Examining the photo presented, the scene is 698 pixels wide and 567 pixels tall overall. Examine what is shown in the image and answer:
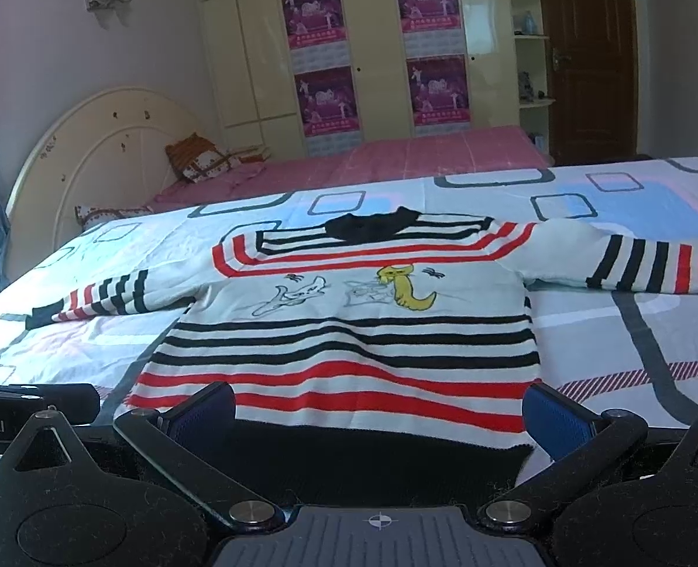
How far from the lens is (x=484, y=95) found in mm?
2583

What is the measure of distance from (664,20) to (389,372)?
3515mm

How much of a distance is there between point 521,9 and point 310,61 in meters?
1.565

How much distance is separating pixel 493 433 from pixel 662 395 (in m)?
0.159

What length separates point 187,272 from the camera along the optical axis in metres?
0.673

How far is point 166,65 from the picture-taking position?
2.148m

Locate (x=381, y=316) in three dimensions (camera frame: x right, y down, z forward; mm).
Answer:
(37, 37, 489)

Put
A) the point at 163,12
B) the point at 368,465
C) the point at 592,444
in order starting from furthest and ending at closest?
the point at 163,12
the point at 368,465
the point at 592,444

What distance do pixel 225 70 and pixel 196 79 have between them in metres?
0.260

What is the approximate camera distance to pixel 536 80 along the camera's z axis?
109.82 inches

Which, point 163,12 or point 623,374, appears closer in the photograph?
point 623,374

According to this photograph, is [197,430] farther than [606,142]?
No

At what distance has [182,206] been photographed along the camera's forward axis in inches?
73.48

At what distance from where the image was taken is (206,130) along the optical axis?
2.615m

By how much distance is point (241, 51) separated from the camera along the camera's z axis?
2.583 m

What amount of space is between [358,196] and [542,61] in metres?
2.770

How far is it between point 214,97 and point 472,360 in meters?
2.901

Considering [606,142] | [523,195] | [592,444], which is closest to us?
[592,444]

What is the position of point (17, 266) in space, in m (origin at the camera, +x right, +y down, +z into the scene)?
(-1.143, -0.055, 1.179)

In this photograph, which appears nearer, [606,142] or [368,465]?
[368,465]

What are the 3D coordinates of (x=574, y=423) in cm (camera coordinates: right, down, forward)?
(5.4, 3.5, 9.2)

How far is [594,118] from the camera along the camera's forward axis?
2914 millimetres

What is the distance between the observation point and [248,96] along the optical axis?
2745 millimetres
